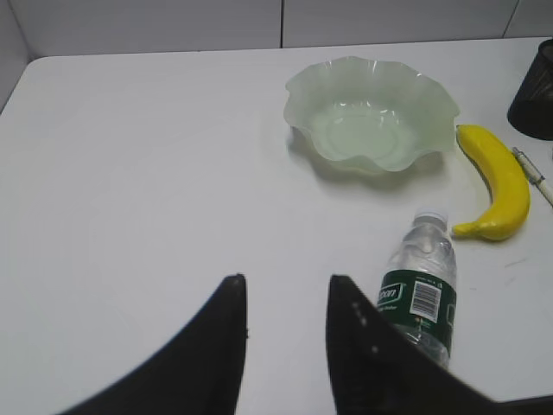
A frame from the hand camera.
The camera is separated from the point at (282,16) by 67.3cm.
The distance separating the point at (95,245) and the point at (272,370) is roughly 21.6cm.
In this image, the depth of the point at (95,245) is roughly 42.8cm.
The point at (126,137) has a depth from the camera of 54.3cm.
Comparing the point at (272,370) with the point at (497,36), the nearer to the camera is the point at (272,370).
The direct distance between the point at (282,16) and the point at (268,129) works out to 22.4cm.
